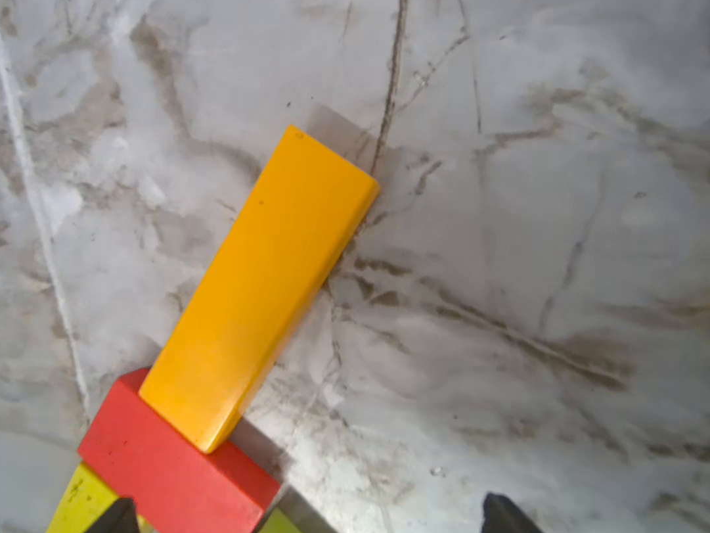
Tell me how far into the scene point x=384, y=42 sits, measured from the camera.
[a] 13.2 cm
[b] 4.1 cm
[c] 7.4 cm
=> a
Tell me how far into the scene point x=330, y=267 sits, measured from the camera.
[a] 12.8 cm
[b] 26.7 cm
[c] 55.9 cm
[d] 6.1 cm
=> a
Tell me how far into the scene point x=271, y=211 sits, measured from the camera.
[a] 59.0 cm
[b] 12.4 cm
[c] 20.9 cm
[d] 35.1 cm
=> b
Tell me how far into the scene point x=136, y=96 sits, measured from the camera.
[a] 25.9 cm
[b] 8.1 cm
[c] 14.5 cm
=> c
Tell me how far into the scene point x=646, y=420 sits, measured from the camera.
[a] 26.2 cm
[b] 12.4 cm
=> b
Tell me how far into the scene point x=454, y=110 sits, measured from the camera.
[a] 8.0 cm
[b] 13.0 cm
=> b
